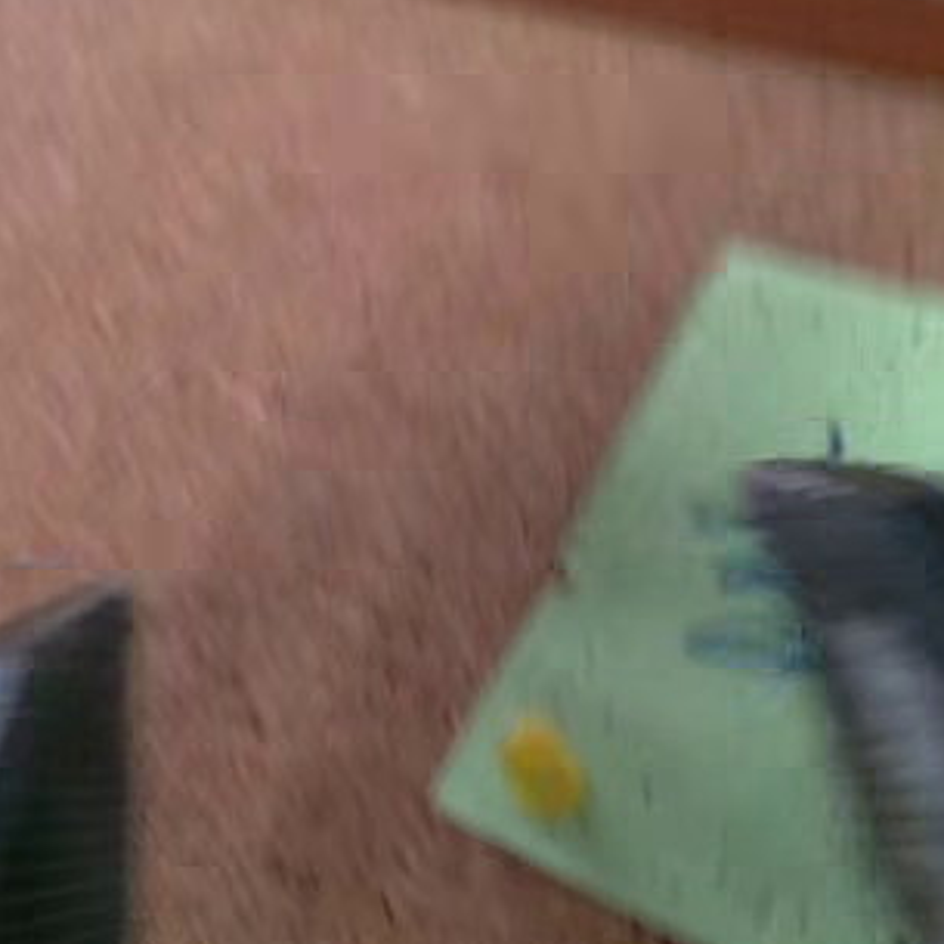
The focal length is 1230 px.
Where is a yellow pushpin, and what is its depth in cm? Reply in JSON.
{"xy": [540, 766], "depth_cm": 12.9}
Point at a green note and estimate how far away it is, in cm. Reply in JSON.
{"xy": [719, 831], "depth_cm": 12.4}
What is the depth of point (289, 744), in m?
0.140
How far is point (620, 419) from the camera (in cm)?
15.1
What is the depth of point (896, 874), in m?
0.080
